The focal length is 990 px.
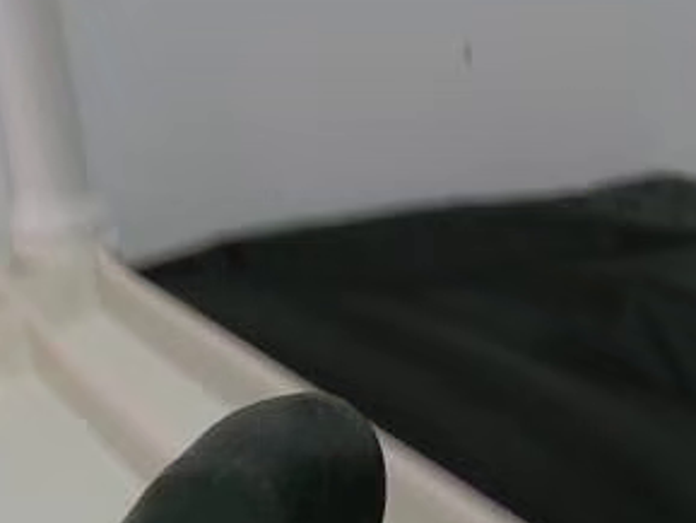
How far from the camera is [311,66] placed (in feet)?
1.736

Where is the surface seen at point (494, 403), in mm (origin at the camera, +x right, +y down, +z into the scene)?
(56, 53, 364)

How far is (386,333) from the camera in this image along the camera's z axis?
426 mm

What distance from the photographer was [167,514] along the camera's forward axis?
7.0 centimetres

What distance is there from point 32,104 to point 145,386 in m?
0.151

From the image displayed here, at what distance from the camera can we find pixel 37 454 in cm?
34.5

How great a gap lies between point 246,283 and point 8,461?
167mm

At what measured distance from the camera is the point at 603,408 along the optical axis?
36.0 cm

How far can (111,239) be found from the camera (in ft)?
1.595

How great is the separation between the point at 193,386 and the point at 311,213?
183 mm

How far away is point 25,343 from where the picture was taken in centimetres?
41.5

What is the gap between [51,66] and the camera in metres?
0.464

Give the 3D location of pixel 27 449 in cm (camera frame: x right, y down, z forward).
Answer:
(-10.9, 6.5, 34.8)

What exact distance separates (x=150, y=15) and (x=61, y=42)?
0.137ft

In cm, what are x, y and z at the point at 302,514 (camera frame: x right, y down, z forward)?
(-0.4, 2.1, 8.0)

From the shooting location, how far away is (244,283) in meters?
0.482

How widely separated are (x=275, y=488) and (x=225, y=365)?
0.309 meters
